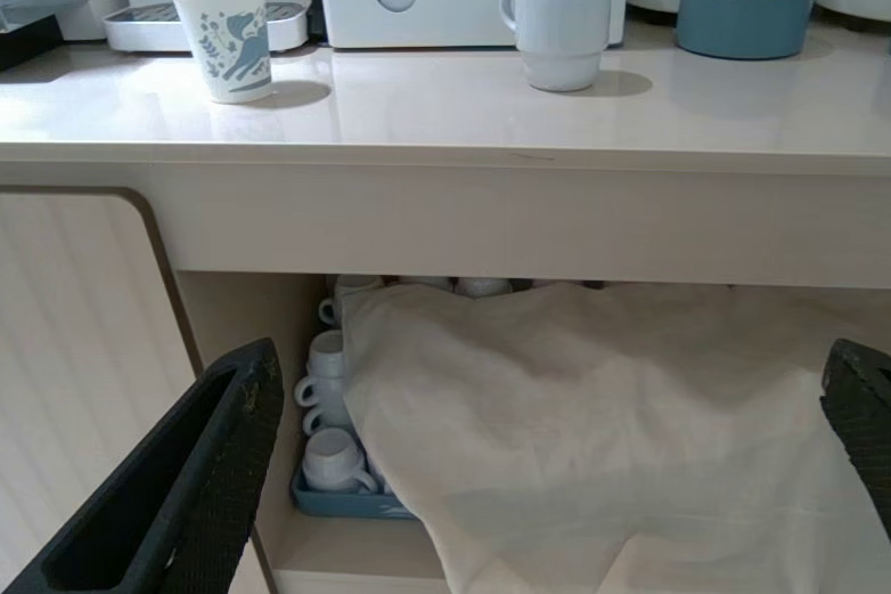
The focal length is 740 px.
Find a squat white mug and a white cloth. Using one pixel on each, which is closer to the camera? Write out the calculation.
Squat white mug: pixel (555, 6), depth ≈ 55.3 cm
White cloth: pixel (606, 450), depth ≈ 80.3 cm
Comparison: 55.3 < 80.3
Closer to the camera: squat white mug
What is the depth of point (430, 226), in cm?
55.3
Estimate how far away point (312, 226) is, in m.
0.561
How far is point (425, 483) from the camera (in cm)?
82.2
